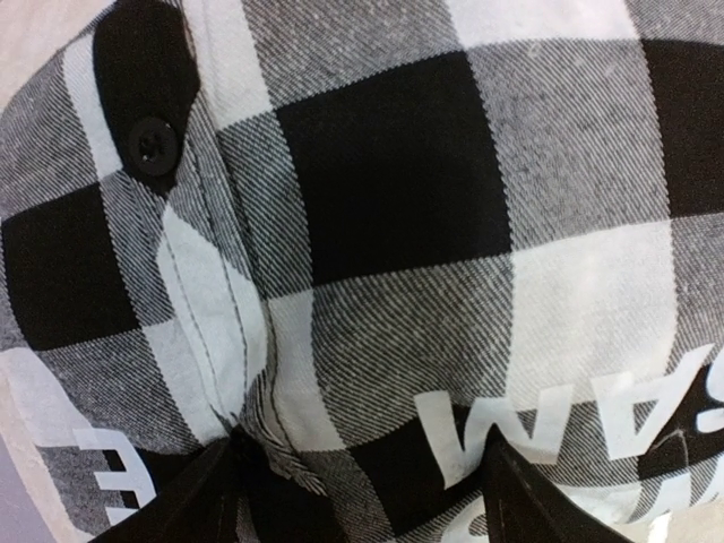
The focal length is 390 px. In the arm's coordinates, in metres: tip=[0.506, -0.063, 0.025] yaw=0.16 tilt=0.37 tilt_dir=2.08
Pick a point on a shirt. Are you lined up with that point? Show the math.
Shirt: at (358, 232)
Where the gripper would land: (360, 465)
Gap right in the image ≈ 0.002 m
Gap up in the image ≈ 0.061 m
Image right, in the arm's axes = (cos(yaw), sin(yaw)) = (cos(0.16), sin(0.16)) = (0.987, 0.159)
Image up, in the arm's axes = (-sin(yaw), cos(yaw)) = (-0.159, 0.987)
Move = gap right × image right + gap up × image up = 0.002 × (0.987, 0.159) + 0.061 × (-0.159, 0.987) = (-0.008, 0.061) m
New position = tip + move = (0.506, -0.063) + (-0.008, 0.061) = (0.498, -0.002) m
Distance to move = √((-0.008)² + 0.061²) = 0.062 m
Lined up (within 0.02 m)? 0.062 ≥ 0.02, so no
